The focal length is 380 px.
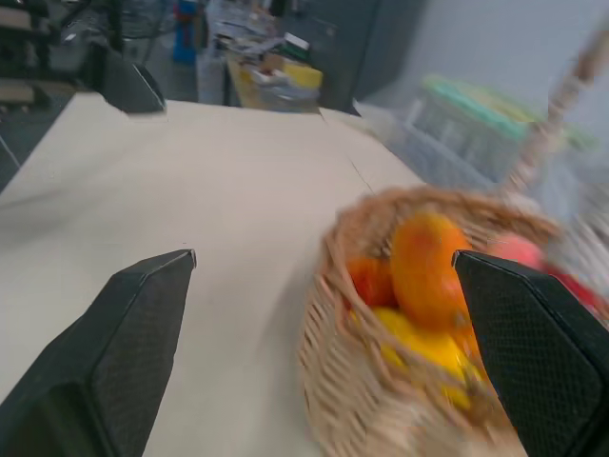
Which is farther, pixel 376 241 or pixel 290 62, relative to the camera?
pixel 290 62

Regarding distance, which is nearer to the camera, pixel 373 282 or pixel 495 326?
pixel 495 326

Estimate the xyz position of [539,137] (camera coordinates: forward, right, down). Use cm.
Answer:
(25.6, 16.5, -6.3)

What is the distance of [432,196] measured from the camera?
0.953 ft

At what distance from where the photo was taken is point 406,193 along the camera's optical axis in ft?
0.94

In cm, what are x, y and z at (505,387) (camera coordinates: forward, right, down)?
(7.7, 4.3, 3.3)

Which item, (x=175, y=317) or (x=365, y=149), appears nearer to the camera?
(x=175, y=317)

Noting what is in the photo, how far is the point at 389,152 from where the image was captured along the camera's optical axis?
652 millimetres

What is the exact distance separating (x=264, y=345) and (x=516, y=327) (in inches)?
8.88

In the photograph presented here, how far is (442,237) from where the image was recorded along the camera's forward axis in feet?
0.76

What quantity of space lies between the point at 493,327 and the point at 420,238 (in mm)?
163

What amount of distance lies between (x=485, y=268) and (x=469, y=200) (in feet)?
0.73

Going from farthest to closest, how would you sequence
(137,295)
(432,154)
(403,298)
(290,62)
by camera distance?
(290,62)
(432,154)
(403,298)
(137,295)

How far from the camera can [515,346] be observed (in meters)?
0.07

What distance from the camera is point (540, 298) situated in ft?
0.23

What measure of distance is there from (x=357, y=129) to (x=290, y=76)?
0.41 m

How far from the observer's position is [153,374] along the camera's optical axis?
0.07 metres

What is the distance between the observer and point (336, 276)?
7.66 inches

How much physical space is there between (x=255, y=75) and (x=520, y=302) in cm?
104.5

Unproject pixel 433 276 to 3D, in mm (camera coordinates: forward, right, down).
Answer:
(224, 80, 29)

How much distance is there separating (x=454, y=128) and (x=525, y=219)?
0.950ft

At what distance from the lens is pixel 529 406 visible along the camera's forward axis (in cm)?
7.0

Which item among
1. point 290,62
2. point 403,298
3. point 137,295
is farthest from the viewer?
point 290,62
